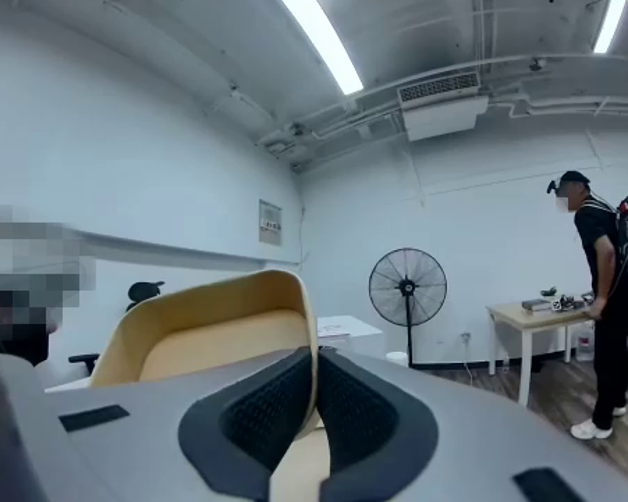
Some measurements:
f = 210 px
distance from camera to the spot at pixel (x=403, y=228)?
approximately 8.2 ft
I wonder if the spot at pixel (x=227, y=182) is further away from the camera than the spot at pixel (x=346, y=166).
no
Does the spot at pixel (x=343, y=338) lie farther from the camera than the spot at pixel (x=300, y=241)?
no
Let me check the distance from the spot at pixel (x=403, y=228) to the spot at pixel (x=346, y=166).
approximately 4.1 ft
